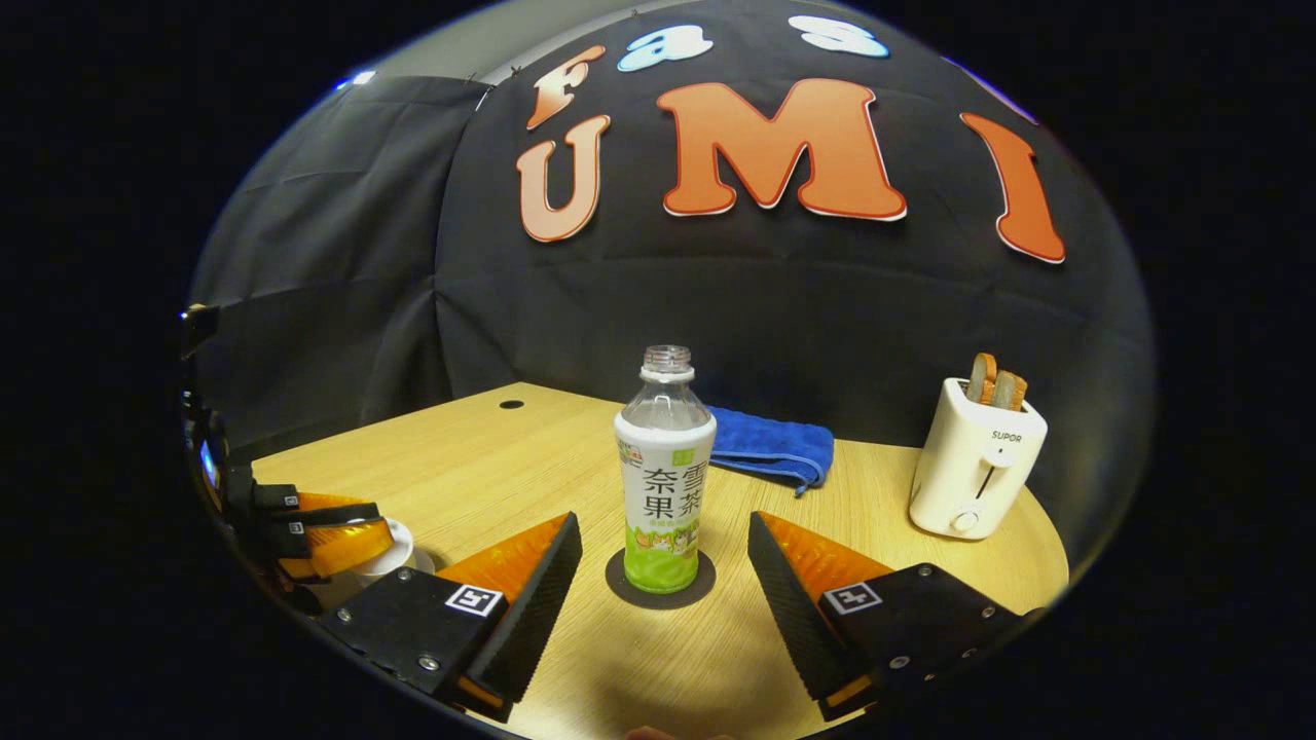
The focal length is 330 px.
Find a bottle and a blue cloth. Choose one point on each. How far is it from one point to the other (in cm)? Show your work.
Bottle: pixel (664, 424), depth ~ 15.4 cm
Blue cloth: pixel (761, 445), depth ~ 39.0 cm
Gap in the image plane ~ 14.1 cm
Depth gap = 39.0 - 15.4 = 23.6 cm
Total distance = sqrt(gap in the image plane**2 + depth gap**2) = sqrt(14.1**2 + 23.6**2) = 27.5 cm
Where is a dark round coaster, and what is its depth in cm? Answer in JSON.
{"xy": [637, 597], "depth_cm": 20.0}
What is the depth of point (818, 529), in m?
0.270
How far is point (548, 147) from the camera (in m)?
0.501
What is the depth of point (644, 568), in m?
0.189
